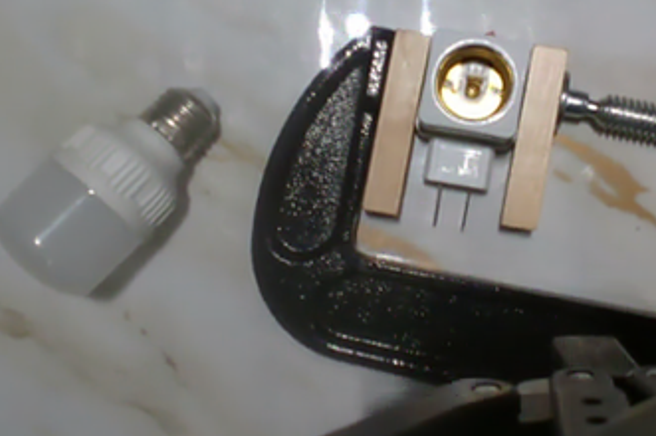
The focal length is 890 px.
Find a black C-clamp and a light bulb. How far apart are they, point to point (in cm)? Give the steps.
Black C-clamp: at (361, 286), depth ≈ 36.7 cm
Light bulb: at (104, 189), depth ≈ 33.2 cm
Offset across the image ≈ 10.1 cm
Depth offset = 36.7 - 33.2 = 3.5 cm
Straight-line distance = sqrt(offset across the image^2 + depth offset^2) = sqrt(10.1^2 + 3.5^2) = 10.7 cm
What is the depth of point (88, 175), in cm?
33.2
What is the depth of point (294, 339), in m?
0.38
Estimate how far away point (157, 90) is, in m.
0.38
